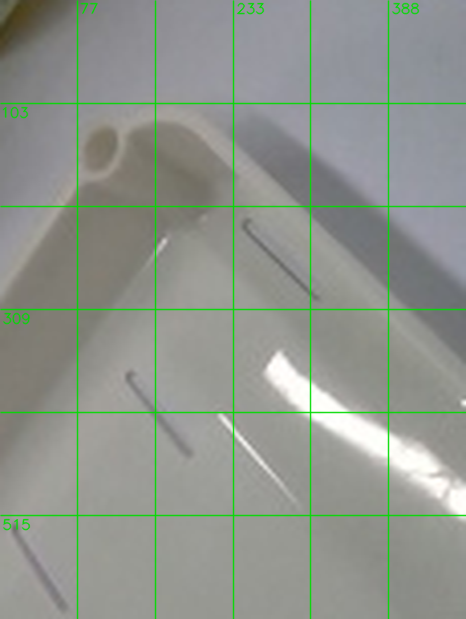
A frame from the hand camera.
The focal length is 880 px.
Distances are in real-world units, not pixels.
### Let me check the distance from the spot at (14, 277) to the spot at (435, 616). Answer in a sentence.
The spot at (14, 277) and the spot at (435, 616) are 0.139m apart.

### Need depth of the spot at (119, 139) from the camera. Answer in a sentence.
The range from the camera to the spot at (119, 139) is 0.228m.

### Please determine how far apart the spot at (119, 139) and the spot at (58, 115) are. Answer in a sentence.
The spot at (119, 139) and the spot at (58, 115) sit about 0.080m from each other.

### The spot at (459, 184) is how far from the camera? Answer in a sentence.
The spot at (459, 184) lies at roughly 0.218m from the camera.

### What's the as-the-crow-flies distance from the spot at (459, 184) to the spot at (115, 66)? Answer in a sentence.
The straight-line distance between the spot at (459, 184) and the spot at (115, 66) is 0.125m.

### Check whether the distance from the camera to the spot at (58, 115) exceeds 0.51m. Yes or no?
no

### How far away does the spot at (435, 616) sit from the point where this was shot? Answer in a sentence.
The depth of the spot at (435, 616) is 0.196m.

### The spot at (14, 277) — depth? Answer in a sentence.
The camera sees the spot at (14, 277) at a depth of 0.240m.

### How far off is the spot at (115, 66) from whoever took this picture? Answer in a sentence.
The depth of the spot at (115, 66) is 0.291m.

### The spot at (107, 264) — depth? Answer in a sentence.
Along the camera's viewing axis, the spot at (107, 264) is 0.255m out.

